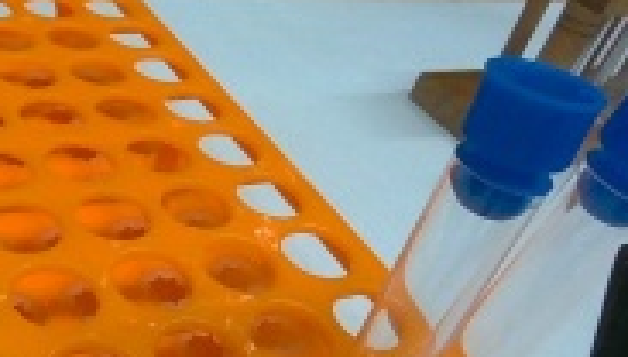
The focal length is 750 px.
<question>Please report the distance between the lens and the point at 396,163. Measure in millimetres. Answer in a sentence.</question>
<answer>Relative to the camera, the point at 396,163 sits at a depth of 343 millimetres.</answer>
<question>Which would the camera see as farther away: the point at 272,173 or the point at 12,1? Answer in a sentence.</question>
<answer>Of the two, the point at 272,173 and the point at 12,1, the farther is the point at 12,1.</answer>
<question>How far is the point at 269,296 located from the point at 272,173? Measure in millimetres. Answer in a sentence.</question>
<answer>The distance of the point at 269,296 from the point at 272,173 is about 52 millimetres.</answer>
<question>Distance from camera to the point at 269,296 minus distance to the point at 591,200: what is it? Measure in millimetres. Answer in a sentence.</question>
<answer>The point at 269,296 is more remote from the camera than the point at 591,200 by 38 millimetres.</answer>
<question>need distance the point at 396,351 to the point at 591,12
Measure in millimetres. Answer in a sentence.</question>
<answer>The point at 591,12 lies at a distance from the point at 396,351 of about 244 millimetres.</answer>
